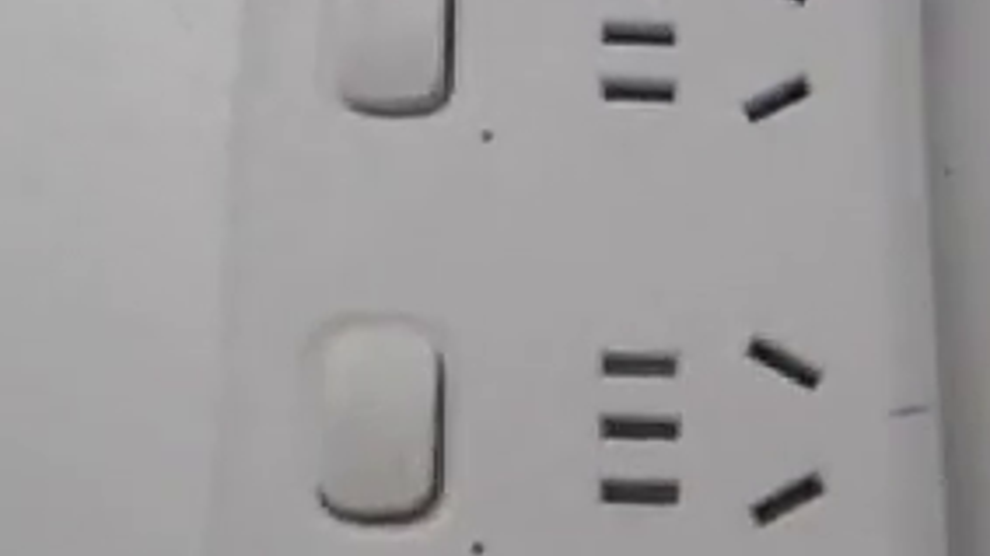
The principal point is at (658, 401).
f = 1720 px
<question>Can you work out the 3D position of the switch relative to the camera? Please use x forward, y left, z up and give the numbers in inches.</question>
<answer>(6.6, 1.1, -0.1)</answer>
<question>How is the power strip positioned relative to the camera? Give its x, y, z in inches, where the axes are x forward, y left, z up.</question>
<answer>(6.8, 0.2, 0.2)</answer>
